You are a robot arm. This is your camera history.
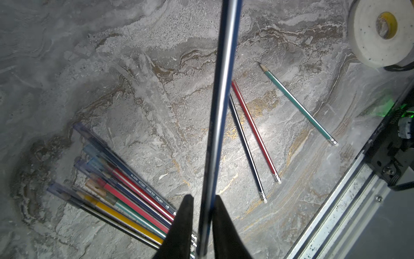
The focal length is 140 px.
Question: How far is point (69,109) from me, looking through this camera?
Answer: ~19.5 centimeters

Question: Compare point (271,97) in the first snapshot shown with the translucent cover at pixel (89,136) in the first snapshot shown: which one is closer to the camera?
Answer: the translucent cover at pixel (89,136) in the first snapshot shown

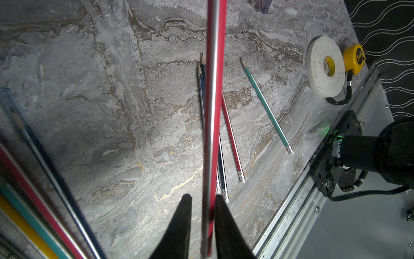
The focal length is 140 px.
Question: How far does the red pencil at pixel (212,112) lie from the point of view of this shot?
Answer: ~6.8 centimeters

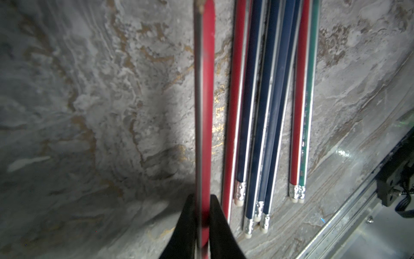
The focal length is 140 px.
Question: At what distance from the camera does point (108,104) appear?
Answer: ~6.8 centimeters

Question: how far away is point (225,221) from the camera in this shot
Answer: ~7.0 centimeters

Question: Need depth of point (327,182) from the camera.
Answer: ~15.5 centimeters

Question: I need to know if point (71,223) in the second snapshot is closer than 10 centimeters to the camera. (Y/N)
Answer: N

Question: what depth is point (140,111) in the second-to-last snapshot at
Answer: ~17.1 centimeters

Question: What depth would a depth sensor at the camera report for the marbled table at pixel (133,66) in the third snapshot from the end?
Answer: ~20.2 centimeters

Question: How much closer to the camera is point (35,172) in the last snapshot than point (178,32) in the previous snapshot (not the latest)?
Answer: 12.7 centimeters

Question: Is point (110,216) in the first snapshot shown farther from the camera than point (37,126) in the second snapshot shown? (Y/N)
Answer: Y

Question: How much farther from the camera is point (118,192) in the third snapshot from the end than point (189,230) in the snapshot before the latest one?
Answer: 12.1 centimeters

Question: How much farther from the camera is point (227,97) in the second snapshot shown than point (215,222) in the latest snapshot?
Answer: 14.8 centimeters

